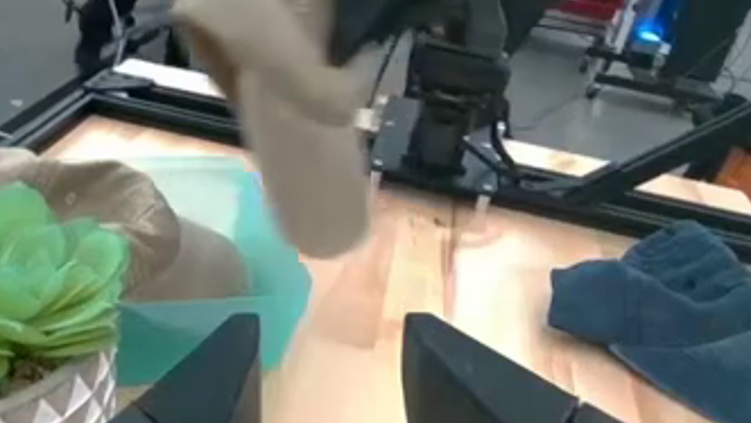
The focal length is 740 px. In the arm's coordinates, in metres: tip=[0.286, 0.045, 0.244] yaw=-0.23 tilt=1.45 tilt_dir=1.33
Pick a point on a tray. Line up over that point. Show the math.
Tray: pixel (261, 272)
Going straight down, the gripper lands: below the image
Gap right in the image ≈ 0.009 m
Gap up in the image ≈ 0.318 m
Image right, in the arm's axes = (cos(yaw), sin(yaw)) = (cos(-0.23), sin(-0.23)) = (0.974, -0.228)
Image up, in the arm's axes = (-sin(yaw), cos(yaw)) = (0.228, 0.974)
Move = gap right · image right + gap up · image up = 0.009 · (0.974, -0.228) + 0.318 · (0.228, 0.974) = (0.081, 0.308) m
Goal = tip + move = (0.286, 0.045) + (0.081, 0.308) = (0.367, 0.353) m
Distance to move = √(0.081² + 0.308²) = 0.318 m
Lined up to begin with (within 0.02 m)? 0.318 ≥ 0.02, so no
